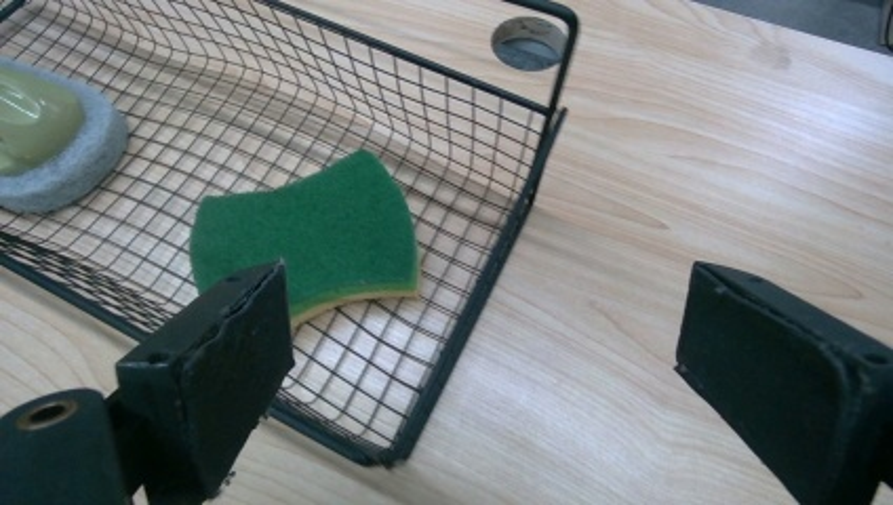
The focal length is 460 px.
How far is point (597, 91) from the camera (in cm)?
28.2
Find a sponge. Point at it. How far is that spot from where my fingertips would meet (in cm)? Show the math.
Where the fingertips would meet: at (481, 278), depth ~ 11.2 cm
Sponge: at (329, 224), depth ~ 21.4 cm
Forward = object depth - fingertip depth = 21.4 - 11.2 = 10.2 cm
Right of the fingertips ~ -6.3 cm
Down from the fingertips ~ -2.0 cm
Distance = sqrt(forward**2 + right**2 + down**2) = sqrt(10.2**2 + (-6.3)**2 + (-2.0)**2) = 12.2 cm
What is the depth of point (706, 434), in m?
0.198
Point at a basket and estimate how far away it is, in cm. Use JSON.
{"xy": [255, 89], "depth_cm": 28.1}
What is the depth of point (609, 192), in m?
0.252
